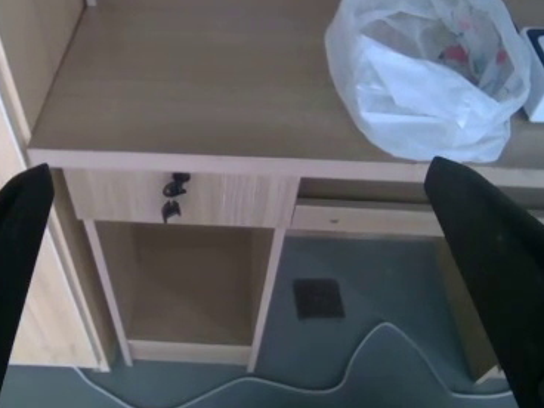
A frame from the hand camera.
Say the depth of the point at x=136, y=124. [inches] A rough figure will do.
Looks like 21 in.
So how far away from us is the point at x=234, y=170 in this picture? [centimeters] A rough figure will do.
Around 52 cm.
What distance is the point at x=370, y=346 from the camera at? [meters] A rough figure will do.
1.08 m.
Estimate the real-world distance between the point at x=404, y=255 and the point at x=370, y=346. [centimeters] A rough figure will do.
Around 26 cm.
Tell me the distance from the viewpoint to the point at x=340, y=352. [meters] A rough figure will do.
Roughly 1.06 m from the viewpoint.
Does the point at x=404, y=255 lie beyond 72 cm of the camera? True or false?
true
